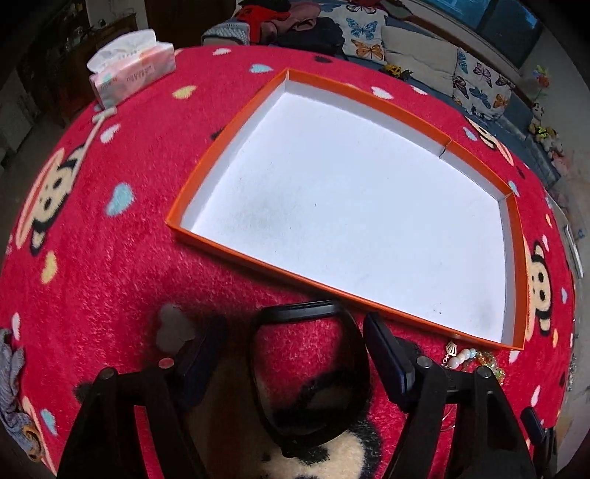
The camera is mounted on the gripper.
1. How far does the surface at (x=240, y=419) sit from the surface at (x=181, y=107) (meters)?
0.287 m
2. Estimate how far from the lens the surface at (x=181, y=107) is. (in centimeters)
18.5 cm
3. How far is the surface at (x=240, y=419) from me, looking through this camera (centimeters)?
10.8 cm
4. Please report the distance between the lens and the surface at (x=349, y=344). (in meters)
0.131 m
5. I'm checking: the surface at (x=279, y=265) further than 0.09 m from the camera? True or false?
true
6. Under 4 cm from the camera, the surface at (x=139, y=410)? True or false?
false
